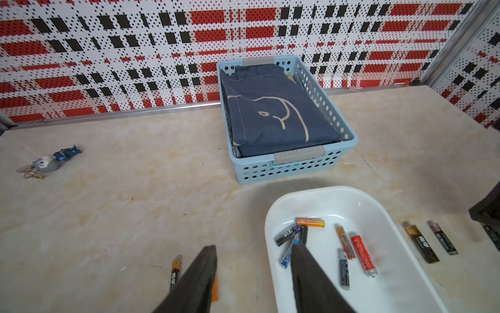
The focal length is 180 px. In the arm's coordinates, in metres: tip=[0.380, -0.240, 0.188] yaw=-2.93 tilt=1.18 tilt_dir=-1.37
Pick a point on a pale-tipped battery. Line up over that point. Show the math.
Pale-tipped battery: at (294, 229)
Where the gripper would land: (249, 290)
Offset right in the image ≈ 0.068 m
Offset up in the image ≈ 0.069 m
Image right, in the arm's axes = (cos(yaw), sin(yaw)) = (cos(-2.93), sin(-2.93)) = (-0.978, -0.210)
Image up, in the arm's axes = (-sin(yaw), cos(yaw)) = (0.210, -0.978)
Move = offset right × image right + offset up × image up = 0.068 × (-0.978, -0.210) + 0.069 × (0.210, -0.978) = (-0.052, -0.082) m
Target = tip + move = (0.380, -0.240) + (-0.052, -0.082) = (0.328, -0.322) m
Length of the move = √((-0.052)² + (-0.082)²) = 0.097 m
Lined up already (within 0.02 m)? 0.097 ≥ 0.02, so no
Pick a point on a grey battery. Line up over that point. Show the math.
Grey battery: at (342, 256)
Where the gripper would land: (249, 290)
Offset right in the image ≈ 0.136 m
Offset up in the image ≈ 0.037 m
Image right, in the arm's axes = (cos(yaw), sin(yaw)) = (cos(-2.93), sin(-2.93)) = (-0.978, -0.210)
Image up, in the arm's axes = (-sin(yaw), cos(yaw)) = (0.210, -0.978)
Move = offset right × image right + offset up × image up = 0.136 × (-0.978, -0.210) + 0.037 × (0.210, -0.978) = (-0.125, -0.065) m
Target = tip + move = (0.380, -0.240) + (-0.125, -0.065) = (0.255, -0.305) m
Length of the move = √((-0.125)² + (-0.065)²) = 0.141 m
Lined up already (within 0.02 m)? 0.141 ≥ 0.02, so no
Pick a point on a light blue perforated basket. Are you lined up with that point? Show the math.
Light blue perforated basket: at (310, 154)
Where the gripper would land: (249, 290)
Offset right in the image ≈ 0.089 m
Offset up in the image ≈ 0.150 m
Image right, in the arm's axes = (cos(yaw), sin(yaw)) = (cos(-2.93), sin(-2.93)) = (-0.978, -0.210)
Image up, in the arm's axes = (-sin(yaw), cos(yaw)) = (0.210, -0.978)
Move = offset right × image right + offset up × image up = 0.089 × (-0.978, -0.210) + 0.150 × (0.210, -0.978) = (-0.056, -0.165) m
Target = tip + move = (0.380, -0.240) + (-0.056, -0.165) = (0.324, -0.405) m
Length of the move = √((-0.056)² + (-0.165)²) = 0.174 m
Lined up (within 0.02 m)? 0.174 ≥ 0.02, so no
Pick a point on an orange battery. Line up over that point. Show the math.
Orange battery: at (313, 223)
Where the gripper would land: (249, 290)
Offset right in the image ≈ 0.099 m
Offset up in the image ≈ 0.079 m
Image right, in the arm's axes = (cos(yaw), sin(yaw)) = (cos(-2.93), sin(-2.93)) = (-0.978, -0.210)
Image up, in the arm's axes = (-sin(yaw), cos(yaw)) = (0.210, -0.978)
Move = offset right × image right + offset up × image up = 0.099 × (-0.978, -0.210) + 0.079 × (0.210, -0.978) = (-0.080, -0.098) m
Target = tip + move = (0.380, -0.240) + (-0.080, -0.098) = (0.300, -0.338) m
Length of the move = √((-0.080)² + (-0.098)²) = 0.127 m
Lined up already (within 0.02 m)? 0.127 ≥ 0.02, so no
